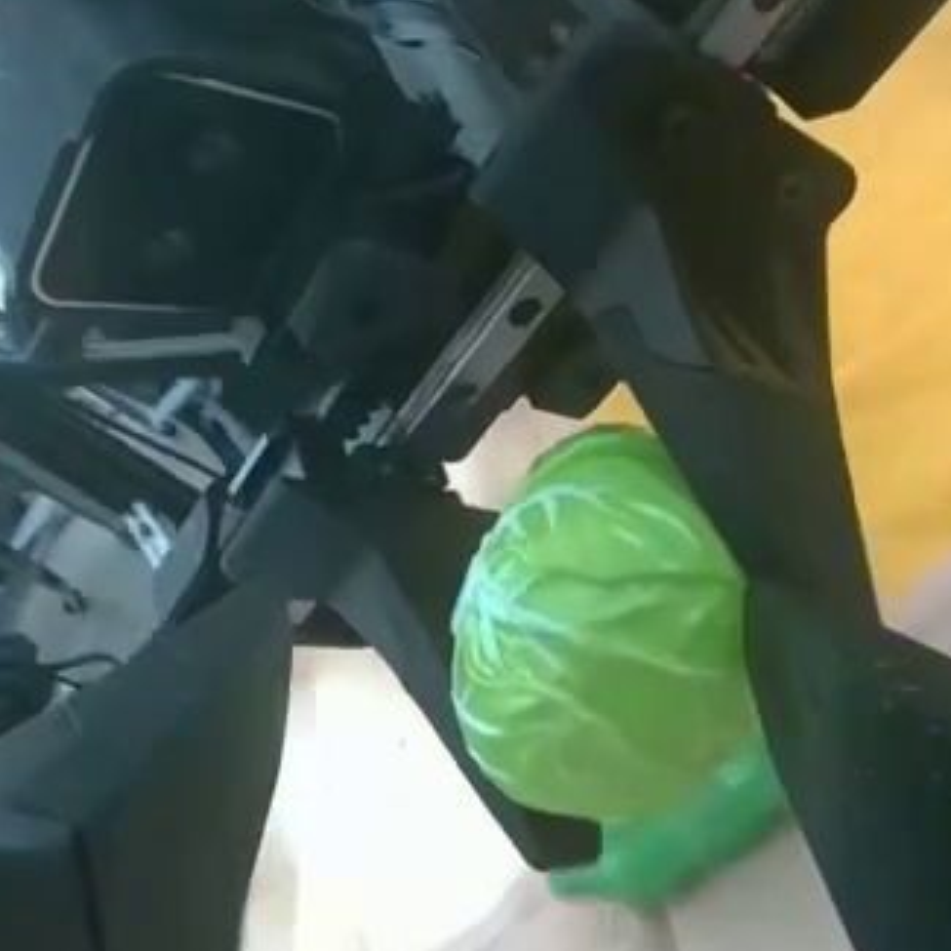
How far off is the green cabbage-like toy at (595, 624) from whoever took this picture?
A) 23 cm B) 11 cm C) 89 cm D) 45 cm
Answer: B
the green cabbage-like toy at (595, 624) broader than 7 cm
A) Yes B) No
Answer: B
